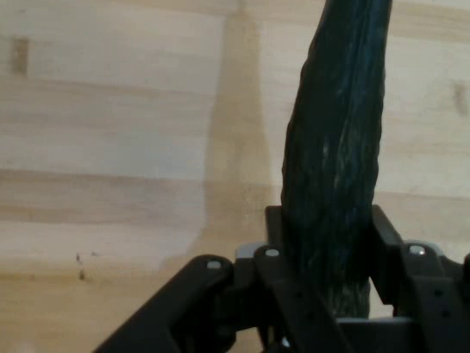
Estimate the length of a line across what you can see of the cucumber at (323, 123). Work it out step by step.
Real size ≈ 2.8 cm
Edge pixels: (289, 121), (381, 128)
Size in pixels = √((381 − 289)² + (128 − 121)²) = 92 px
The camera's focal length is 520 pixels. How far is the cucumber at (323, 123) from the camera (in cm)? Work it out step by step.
Distance from the camera = focal length × real size / size in pixels = 520 × 2.8 / 92 = 15.8 cm
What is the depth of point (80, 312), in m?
0.24
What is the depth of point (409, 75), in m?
0.32
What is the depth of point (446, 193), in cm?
29.6
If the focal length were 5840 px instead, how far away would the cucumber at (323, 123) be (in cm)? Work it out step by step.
Distance from the camera = focal length × real size / size in pixels = 5840 × 2.8 / 92 = 177.7 cm
